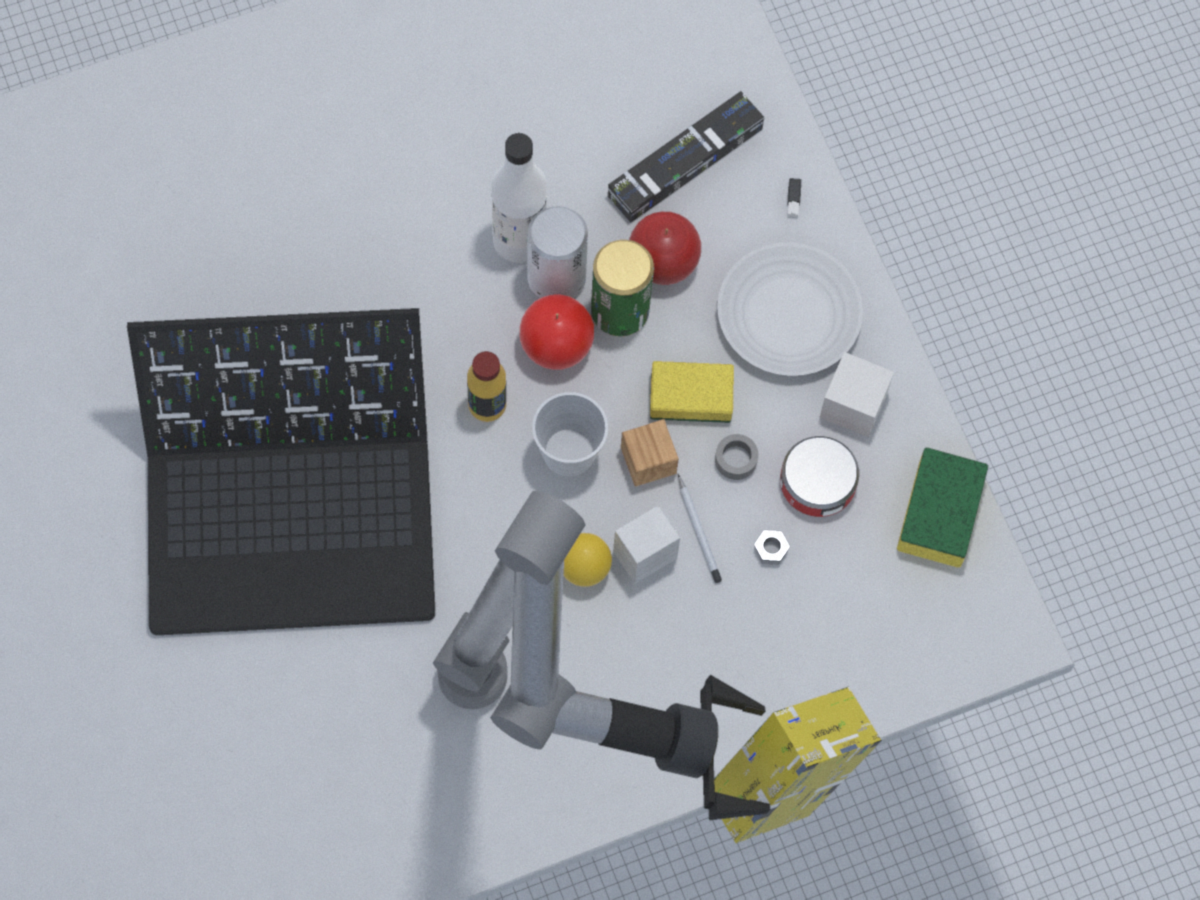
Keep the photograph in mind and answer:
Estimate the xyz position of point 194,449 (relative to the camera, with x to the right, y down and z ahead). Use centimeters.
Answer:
(-44.3, -0.1, 309.6)

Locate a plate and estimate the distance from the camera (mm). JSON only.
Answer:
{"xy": [790, 308], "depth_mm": 3189}

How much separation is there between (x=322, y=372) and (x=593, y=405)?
294 millimetres

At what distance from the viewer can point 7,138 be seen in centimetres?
324.6

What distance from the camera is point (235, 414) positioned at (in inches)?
120.63

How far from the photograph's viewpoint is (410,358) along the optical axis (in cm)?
302.6

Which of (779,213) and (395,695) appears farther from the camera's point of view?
(779,213)

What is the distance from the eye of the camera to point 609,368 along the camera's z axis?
10.374 ft

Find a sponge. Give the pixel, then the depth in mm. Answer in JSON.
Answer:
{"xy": [692, 391], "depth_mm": 3121}

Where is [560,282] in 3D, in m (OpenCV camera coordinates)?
(-0.044, -0.185, 3.131)

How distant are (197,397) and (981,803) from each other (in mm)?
1279

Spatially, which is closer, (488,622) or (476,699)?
(488,622)

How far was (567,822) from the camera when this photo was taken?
2974 millimetres

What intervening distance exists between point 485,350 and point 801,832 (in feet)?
3.004

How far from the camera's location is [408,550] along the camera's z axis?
10.059 feet

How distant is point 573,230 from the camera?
3.087 meters

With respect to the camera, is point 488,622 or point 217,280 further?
point 217,280

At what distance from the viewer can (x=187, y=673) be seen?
302.3 centimetres

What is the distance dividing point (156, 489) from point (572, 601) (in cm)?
46.9
